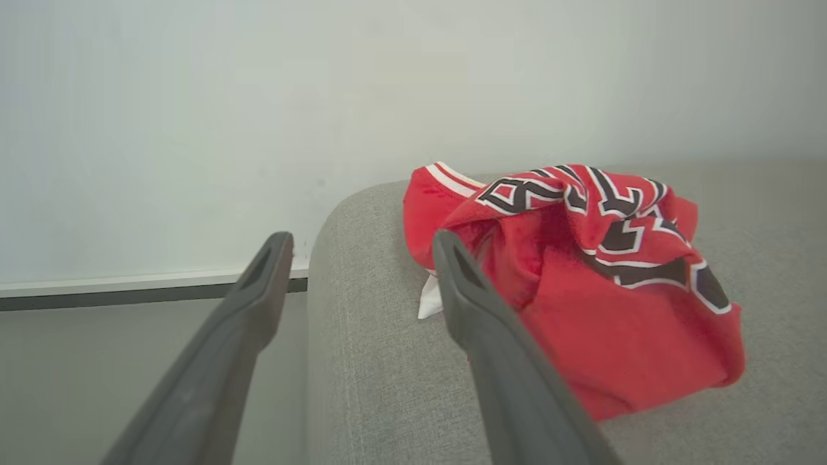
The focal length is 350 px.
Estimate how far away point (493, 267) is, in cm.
20.2
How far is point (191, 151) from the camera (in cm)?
51.0
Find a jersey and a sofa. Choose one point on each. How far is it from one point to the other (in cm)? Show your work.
Jersey: at (598, 269), depth ≈ 16.8 cm
Sofa: at (375, 349), depth ≈ 25.4 cm
Offset across the image ≈ 12.8 cm
Depth offset = 25.4 - 16.8 = 8.6 cm
Distance = √(offset across the image² + depth offset²) = √(12.8² + 8.6²) = 15.4 cm
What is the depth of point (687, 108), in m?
0.543
